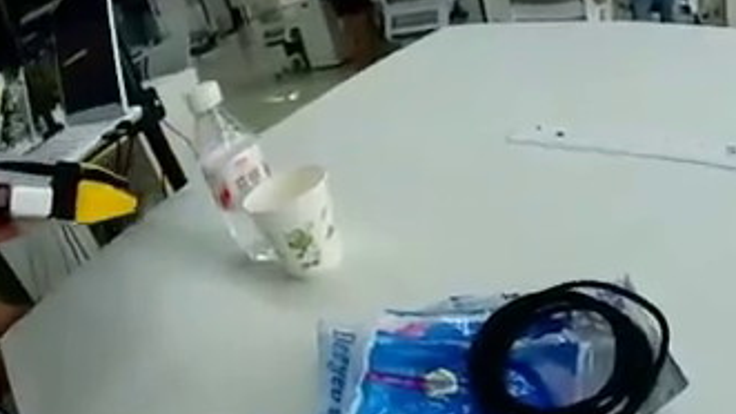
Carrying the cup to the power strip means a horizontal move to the right in the frame.
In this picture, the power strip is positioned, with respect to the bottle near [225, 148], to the right.
